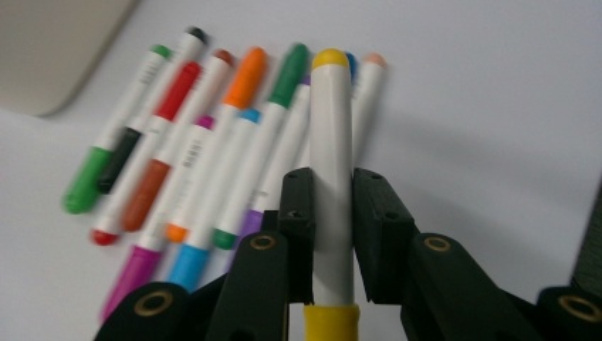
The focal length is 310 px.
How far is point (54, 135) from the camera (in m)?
0.25
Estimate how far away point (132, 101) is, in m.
0.23
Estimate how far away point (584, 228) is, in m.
0.14
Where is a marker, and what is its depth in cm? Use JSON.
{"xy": [83, 193], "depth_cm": 20.6}
